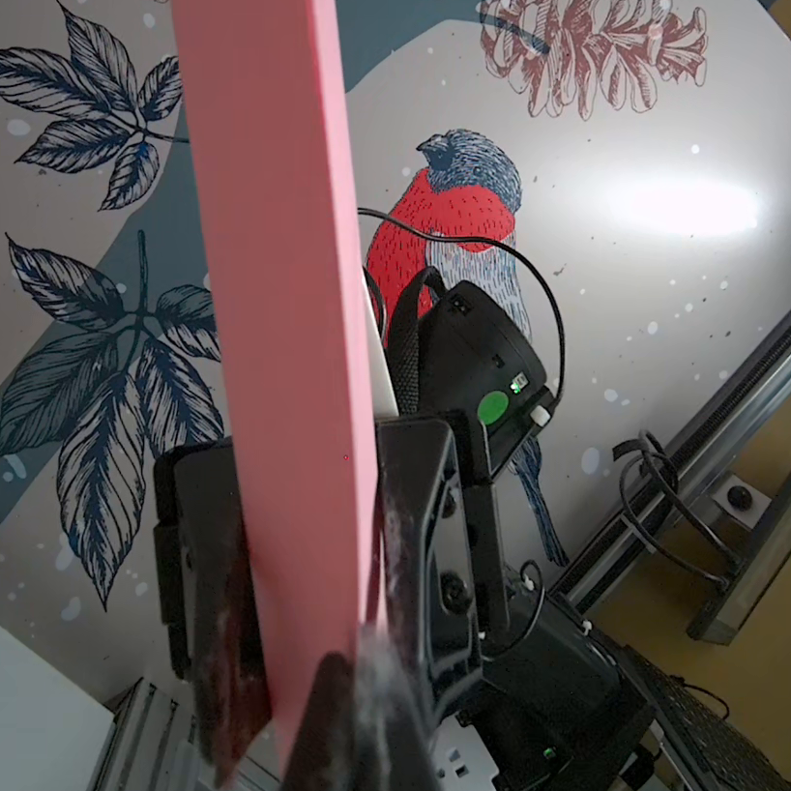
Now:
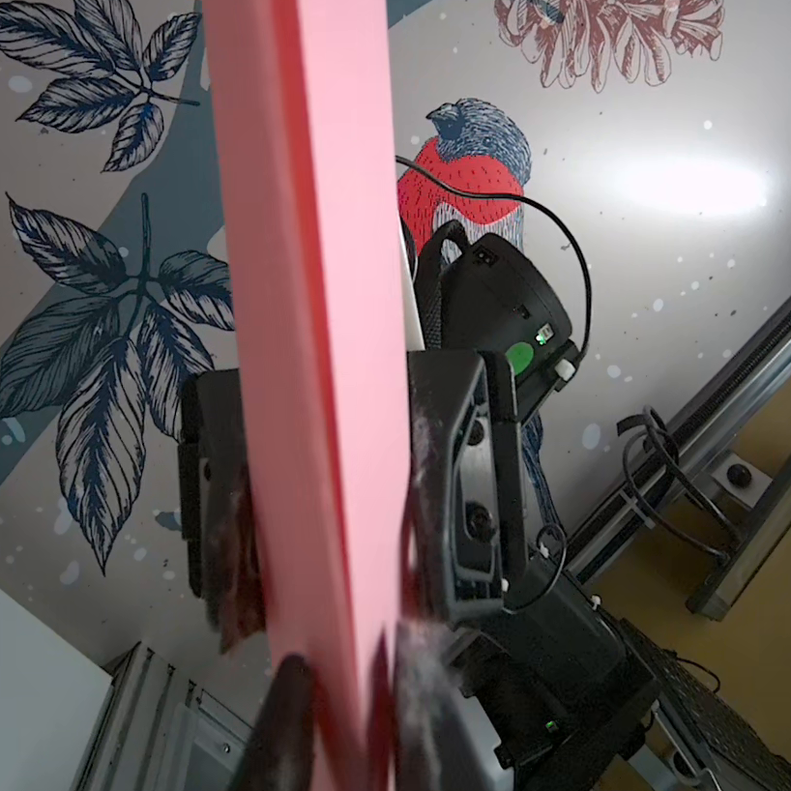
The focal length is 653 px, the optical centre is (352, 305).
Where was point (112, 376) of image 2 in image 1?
[111, 411]
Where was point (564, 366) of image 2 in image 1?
[539, 412]
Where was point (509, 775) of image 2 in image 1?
out of view
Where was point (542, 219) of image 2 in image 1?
[533, 246]
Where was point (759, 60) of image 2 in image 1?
[744, 84]
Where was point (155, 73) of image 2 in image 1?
[149, 113]
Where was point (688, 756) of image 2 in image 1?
[694, 786]
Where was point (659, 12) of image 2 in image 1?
[644, 40]
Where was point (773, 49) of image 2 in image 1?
[757, 74]
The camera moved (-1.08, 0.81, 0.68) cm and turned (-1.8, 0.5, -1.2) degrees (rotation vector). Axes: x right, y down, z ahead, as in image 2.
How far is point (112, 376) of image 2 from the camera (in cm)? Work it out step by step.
Match in image 1: (111, 411)
Lens distortion: small
Corrected for the turn = (111, 411) rotated by (1.8, -0.5, 1.2) degrees = (104, 385)
Parallax in y = 385 - 376 = 9 px, too small to triangulate
Depth ≈ 66.6 cm
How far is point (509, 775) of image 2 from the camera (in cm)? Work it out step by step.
Match in image 1: out of view, so can't triangulate
Depth ≈ 41.0 cm
